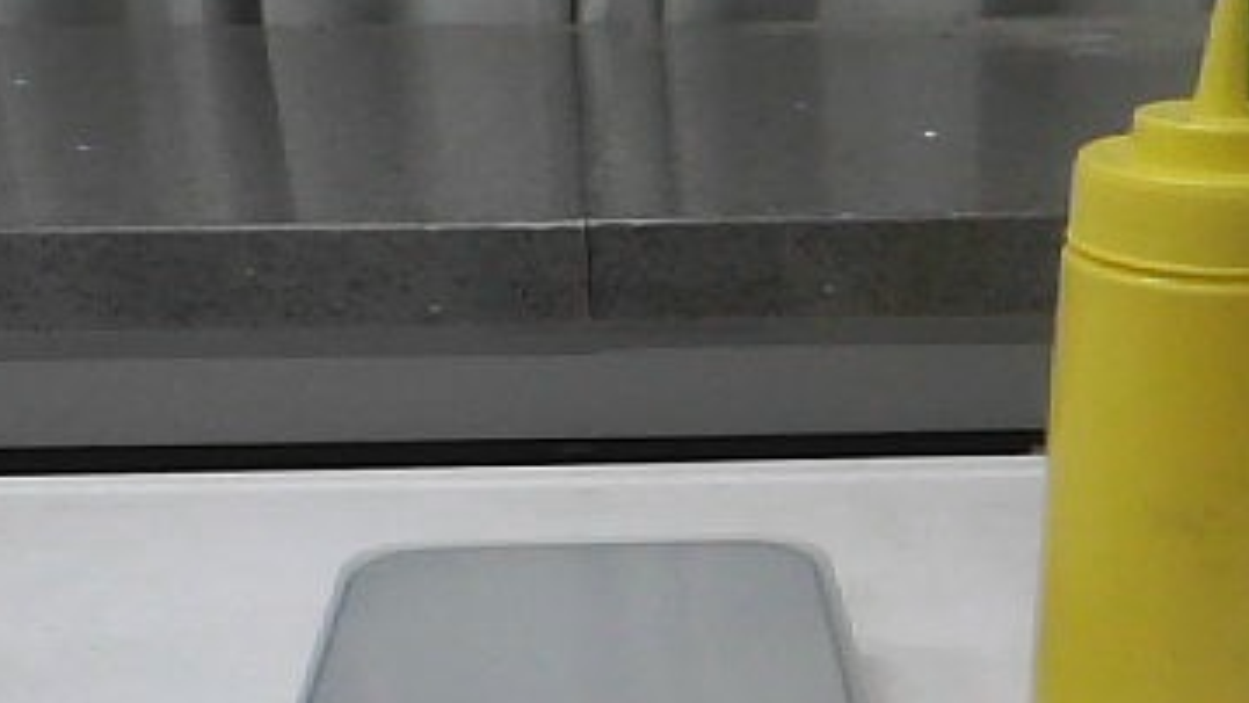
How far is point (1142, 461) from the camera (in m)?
0.389
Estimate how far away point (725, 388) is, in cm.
67.3
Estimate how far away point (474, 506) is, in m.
0.625
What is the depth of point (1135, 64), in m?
1.268
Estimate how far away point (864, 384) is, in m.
0.672
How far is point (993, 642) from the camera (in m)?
0.517
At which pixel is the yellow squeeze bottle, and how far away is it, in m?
(1208, 248), 0.368 m
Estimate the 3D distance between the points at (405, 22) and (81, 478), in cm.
71.1
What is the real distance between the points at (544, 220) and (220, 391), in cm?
14.6
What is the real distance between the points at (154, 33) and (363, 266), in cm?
79.0
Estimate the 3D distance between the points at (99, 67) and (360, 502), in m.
0.796
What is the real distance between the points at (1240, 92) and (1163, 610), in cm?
11.8
